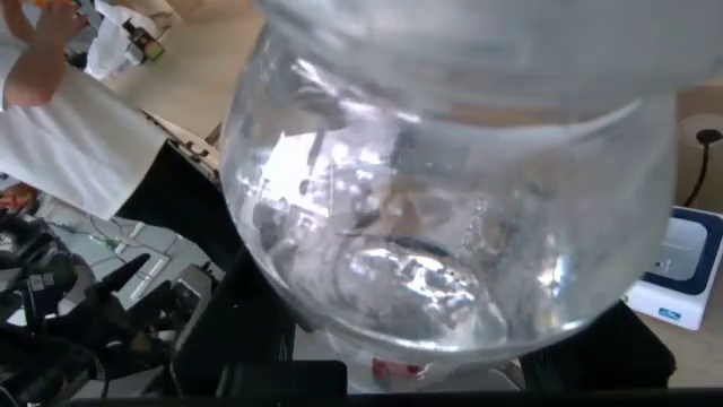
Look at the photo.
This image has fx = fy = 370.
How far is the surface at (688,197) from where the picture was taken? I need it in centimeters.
45.8 cm

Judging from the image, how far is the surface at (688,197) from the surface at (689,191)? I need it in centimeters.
0.9 cm

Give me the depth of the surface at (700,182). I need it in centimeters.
45.9 cm

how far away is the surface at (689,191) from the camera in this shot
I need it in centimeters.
46.1 cm

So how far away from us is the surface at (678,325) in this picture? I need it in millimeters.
392 mm

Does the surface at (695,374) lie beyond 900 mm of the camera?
no

